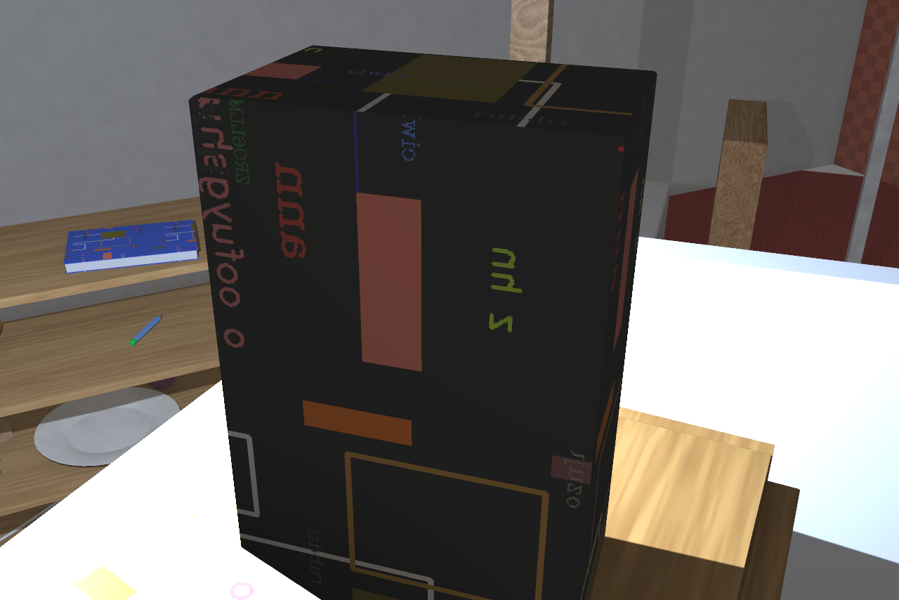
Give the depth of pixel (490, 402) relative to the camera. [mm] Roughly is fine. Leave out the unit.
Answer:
205
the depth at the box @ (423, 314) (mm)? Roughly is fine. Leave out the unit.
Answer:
200
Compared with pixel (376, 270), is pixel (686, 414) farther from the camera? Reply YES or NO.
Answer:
YES
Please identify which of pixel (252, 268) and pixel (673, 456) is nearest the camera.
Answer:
pixel (252, 268)
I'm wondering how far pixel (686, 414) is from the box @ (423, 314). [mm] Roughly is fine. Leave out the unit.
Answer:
310
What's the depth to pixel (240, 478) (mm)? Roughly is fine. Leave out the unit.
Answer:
239
